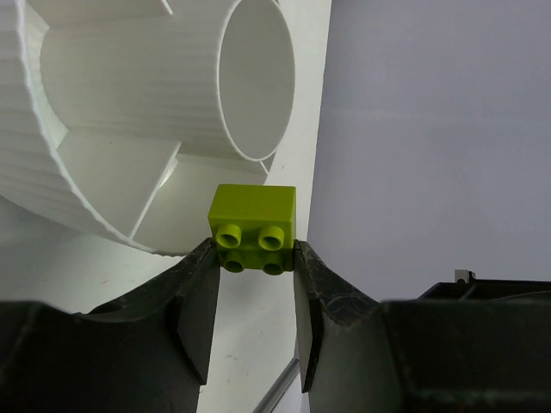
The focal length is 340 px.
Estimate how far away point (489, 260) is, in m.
0.518
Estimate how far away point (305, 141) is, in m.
0.505
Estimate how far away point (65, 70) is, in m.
0.139
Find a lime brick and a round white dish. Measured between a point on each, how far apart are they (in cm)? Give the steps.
Lime brick: pixel (252, 224), depth ≈ 12.4 cm
Round white dish: pixel (128, 86), depth ≈ 12.4 cm
Difference in the image plane ≈ 6.8 cm
Depth difference = 12.4 − 12.4 = 0.0 cm
Straight-line distance = √(difference in the image plane² + depth difference²) = √(6.8² + 0.0²) = 6.8 cm
